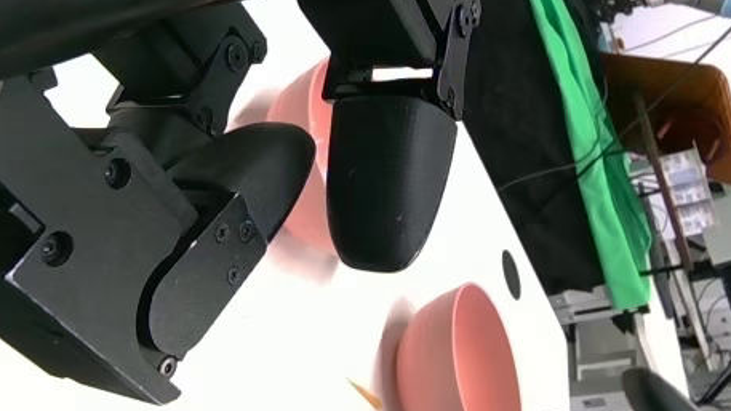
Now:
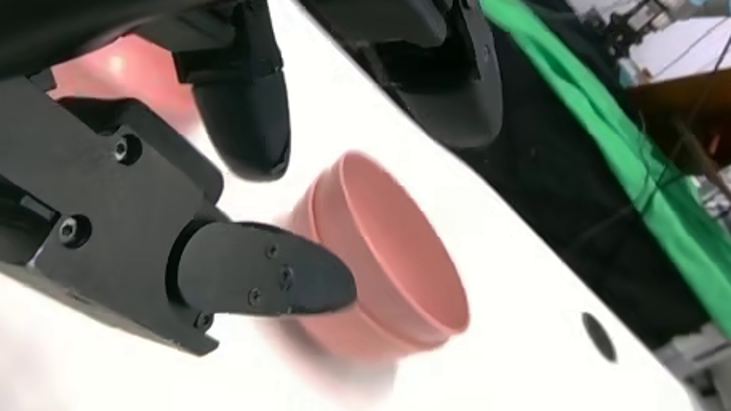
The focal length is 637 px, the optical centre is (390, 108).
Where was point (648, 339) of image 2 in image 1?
[547, 286]
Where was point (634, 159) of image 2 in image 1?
[590, 122]
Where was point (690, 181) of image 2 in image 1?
[626, 156]
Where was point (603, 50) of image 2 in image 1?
[592, 9]
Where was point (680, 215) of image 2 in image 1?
[611, 185]
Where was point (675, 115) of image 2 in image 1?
[637, 93]
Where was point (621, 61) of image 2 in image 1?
[602, 25]
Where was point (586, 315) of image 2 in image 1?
[506, 253]
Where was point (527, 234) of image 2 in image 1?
[477, 164]
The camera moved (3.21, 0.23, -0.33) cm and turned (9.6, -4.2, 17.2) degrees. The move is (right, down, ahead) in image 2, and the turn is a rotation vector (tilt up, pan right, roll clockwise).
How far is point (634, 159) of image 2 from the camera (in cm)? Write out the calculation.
In image 1: (590, 122)
Lens distortion: small
Corrected for the turn = (590, 122) rotated by (-9.6, 4.2, -17.2) degrees = (656, 161)
Parallax in x = 656 - 634 = 22 px
Pixels from centre = 656 - 390 = 266 px
Depth = (focal length × move right - pixels from centre × move ahead) / parallax = (637 × 3.21 - 266 × (-0.33)) / 22 = (2044.77 - (-87.78)) / 22 = 2132.55 / 22 = 96.9 cm
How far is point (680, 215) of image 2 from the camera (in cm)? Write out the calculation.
In image 1: (611, 185)
Lens distortion: small
Corrected for the turn = (611, 185) rotated by (-9.6, 4.2, -17.2) degrees = (701, 218)
Parallax in x = 701 - 680 = 21 px
Pixels from centre = 701 - 390 = 311 px
Depth = (focal length × move right - pixels from centre × move ahead) / parallax = (637 × 3.21 - 311 × (-0.33)) / 21 = (2044.77 - (-102.63)) / 21 = 2147.4 / 21 = 102.3 cm
